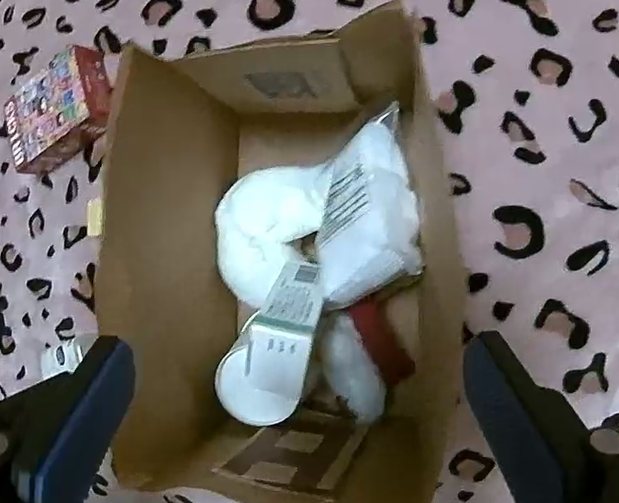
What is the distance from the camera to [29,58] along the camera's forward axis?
0.455 m

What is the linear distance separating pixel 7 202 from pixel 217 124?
28.5 centimetres

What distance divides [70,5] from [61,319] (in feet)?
1.059

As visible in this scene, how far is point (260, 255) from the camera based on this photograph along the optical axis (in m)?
0.342

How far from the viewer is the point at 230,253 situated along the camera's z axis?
0.345 meters

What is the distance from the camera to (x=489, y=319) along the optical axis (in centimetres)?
33.7

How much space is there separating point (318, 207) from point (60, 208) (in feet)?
0.898

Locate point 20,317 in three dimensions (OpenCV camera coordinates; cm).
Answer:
(-30.0, 7.6, 46.6)

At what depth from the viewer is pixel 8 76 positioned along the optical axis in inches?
18.23

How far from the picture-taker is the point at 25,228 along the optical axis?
1.516ft

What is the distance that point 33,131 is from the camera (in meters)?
0.418

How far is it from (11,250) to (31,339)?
0.096 metres

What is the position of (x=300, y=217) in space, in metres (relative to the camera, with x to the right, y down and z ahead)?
(-0.006, -0.022, 0.337)

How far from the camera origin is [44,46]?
1.471 feet

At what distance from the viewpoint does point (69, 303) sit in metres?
0.450

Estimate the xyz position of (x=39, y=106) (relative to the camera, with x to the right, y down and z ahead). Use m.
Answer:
(-0.256, -0.131, 0.415)

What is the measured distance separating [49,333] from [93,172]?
169 millimetres
